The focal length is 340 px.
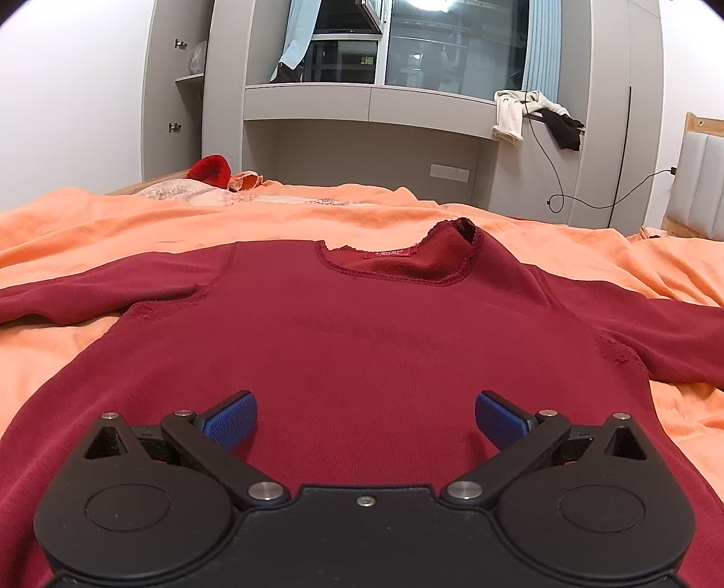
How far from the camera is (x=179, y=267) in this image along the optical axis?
1.023ft

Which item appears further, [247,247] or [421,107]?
[421,107]

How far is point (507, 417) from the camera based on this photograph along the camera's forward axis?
11.3 cm

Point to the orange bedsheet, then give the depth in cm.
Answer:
[135,217], 41.4 cm

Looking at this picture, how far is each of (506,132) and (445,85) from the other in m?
1.048

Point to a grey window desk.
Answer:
(362, 108)

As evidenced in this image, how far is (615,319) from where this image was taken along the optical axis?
30.3cm

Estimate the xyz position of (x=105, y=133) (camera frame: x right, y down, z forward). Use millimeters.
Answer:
(-1347, -911, 1142)

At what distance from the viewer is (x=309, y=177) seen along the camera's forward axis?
216.2cm

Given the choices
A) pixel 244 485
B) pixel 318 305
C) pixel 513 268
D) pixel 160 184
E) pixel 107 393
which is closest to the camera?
pixel 244 485

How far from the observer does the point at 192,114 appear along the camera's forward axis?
1.734m

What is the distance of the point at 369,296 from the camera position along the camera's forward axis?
0.294m

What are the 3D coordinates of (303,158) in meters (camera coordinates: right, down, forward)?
(-0.451, -1.036, 2.101)

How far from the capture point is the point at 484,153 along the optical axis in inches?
71.49

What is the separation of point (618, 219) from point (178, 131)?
106.51 inches

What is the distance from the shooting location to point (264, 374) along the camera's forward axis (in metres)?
0.194

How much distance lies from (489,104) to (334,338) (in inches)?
66.58

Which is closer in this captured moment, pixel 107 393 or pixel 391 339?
pixel 107 393

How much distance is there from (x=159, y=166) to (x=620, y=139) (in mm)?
2672
